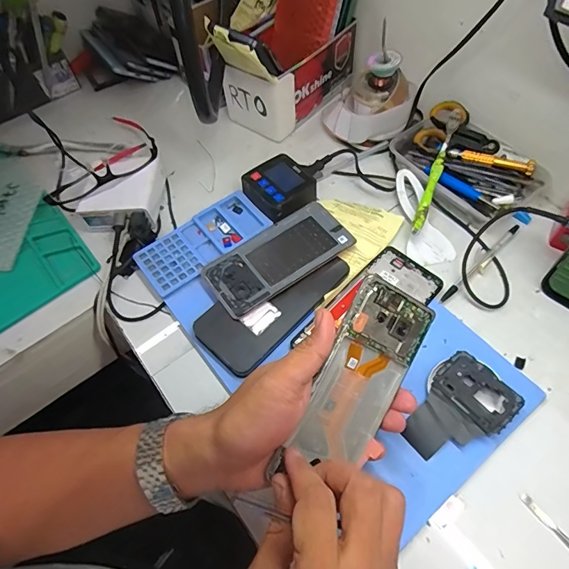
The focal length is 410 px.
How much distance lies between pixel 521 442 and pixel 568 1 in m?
0.331

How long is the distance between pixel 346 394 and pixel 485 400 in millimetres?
140

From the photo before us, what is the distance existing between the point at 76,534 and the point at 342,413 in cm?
22.4

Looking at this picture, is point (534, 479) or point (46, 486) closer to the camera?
point (46, 486)

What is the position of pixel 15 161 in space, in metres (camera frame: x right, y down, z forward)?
(-0.366, -0.167, 0.559)

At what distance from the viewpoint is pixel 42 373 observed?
1.547 ft

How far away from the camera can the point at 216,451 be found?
0.267m

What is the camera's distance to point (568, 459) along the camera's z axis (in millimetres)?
347

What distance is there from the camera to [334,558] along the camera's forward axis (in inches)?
8.60

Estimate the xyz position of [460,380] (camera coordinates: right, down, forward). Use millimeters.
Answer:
(158, 86, 368)

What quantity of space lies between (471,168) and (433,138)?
6.8cm

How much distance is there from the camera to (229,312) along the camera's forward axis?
1.346 ft

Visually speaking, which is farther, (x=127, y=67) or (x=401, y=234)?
(x=127, y=67)

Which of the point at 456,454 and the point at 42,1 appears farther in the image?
the point at 42,1

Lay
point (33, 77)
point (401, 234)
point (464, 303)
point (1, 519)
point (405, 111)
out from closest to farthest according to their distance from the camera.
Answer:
1. point (1, 519)
2. point (464, 303)
3. point (401, 234)
4. point (405, 111)
5. point (33, 77)

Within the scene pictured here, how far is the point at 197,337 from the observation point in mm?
410

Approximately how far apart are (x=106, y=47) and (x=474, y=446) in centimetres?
73.7

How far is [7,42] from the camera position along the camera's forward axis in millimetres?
575

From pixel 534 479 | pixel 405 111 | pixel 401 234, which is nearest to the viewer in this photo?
pixel 534 479

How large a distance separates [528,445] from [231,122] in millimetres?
534

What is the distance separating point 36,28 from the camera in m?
0.576

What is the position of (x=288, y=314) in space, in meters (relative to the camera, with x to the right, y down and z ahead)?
(0.004, 0.030, 0.412)

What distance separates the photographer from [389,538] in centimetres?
23.7
